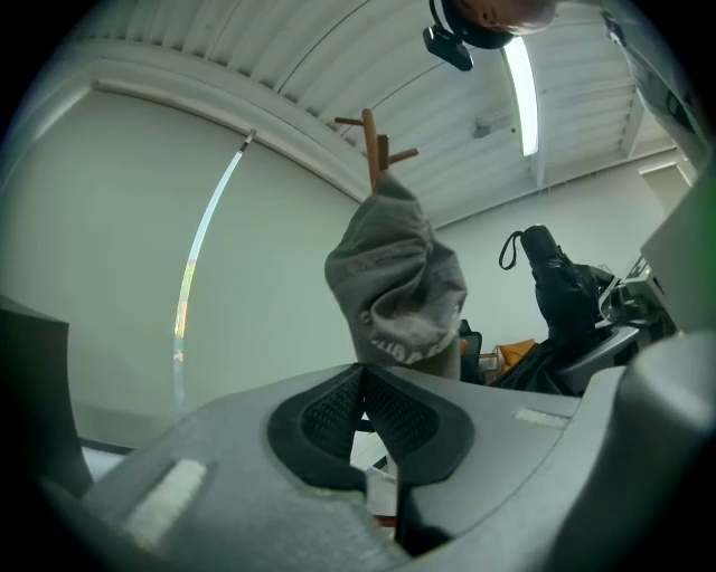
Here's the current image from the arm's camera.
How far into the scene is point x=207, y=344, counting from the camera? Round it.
2 feet

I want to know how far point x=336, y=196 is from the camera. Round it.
5 feet

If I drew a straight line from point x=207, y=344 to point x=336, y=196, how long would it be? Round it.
5 feet

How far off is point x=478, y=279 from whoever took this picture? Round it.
6 feet

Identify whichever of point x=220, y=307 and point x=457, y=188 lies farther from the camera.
Point x=457, y=188

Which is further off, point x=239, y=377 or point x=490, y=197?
Point x=490, y=197

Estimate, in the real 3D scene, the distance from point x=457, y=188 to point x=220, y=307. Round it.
9 feet

